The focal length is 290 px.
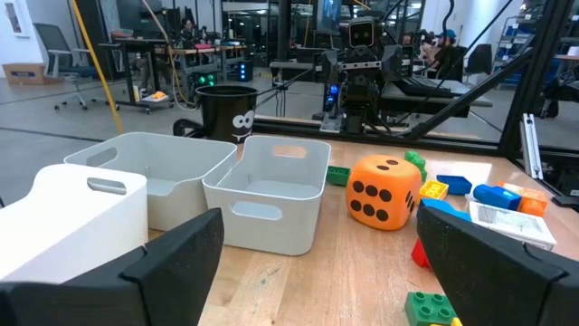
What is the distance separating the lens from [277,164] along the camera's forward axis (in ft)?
1.625

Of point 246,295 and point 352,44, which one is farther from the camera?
point 352,44

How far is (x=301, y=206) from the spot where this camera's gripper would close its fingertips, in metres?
0.204

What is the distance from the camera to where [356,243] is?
1.223ft

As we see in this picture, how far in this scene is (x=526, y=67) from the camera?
61.1cm

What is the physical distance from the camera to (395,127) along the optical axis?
2.715ft

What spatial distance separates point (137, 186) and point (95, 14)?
4.302 meters

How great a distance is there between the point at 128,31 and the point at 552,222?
4.287 meters

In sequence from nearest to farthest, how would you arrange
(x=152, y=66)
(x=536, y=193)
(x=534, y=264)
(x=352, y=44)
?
(x=534, y=264) → (x=536, y=193) → (x=352, y=44) → (x=152, y=66)

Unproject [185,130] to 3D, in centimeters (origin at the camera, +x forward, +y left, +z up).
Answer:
(72.3, 26.4, 8.7)

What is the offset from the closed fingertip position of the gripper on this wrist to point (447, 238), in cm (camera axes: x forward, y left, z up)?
(-2.1, -3.7, -0.3)

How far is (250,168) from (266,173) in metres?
0.030

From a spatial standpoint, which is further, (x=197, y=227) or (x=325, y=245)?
(x=325, y=245)

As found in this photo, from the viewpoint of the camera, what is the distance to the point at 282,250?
34.1 centimetres

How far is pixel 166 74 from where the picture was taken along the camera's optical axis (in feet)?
12.615

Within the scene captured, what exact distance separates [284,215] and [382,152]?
16.52 inches

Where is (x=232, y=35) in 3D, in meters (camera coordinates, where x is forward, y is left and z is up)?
(4.162, 0.855, 1.857)

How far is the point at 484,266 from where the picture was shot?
74 millimetres

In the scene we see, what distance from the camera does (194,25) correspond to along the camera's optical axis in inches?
150.82

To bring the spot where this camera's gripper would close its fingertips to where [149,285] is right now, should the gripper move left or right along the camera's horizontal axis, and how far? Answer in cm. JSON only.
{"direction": "left", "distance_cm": 4.0}

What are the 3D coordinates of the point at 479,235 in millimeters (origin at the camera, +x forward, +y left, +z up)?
(78, -51, -19)

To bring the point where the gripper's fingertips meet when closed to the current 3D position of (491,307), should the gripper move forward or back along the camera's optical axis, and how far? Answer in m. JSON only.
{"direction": "back", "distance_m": 0.037}

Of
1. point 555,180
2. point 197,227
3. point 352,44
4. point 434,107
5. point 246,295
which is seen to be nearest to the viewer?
point 197,227

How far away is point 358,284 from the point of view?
31.1cm

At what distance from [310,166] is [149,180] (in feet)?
0.896

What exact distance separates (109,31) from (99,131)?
4.483 ft

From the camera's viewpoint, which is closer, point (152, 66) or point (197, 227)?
point (197, 227)
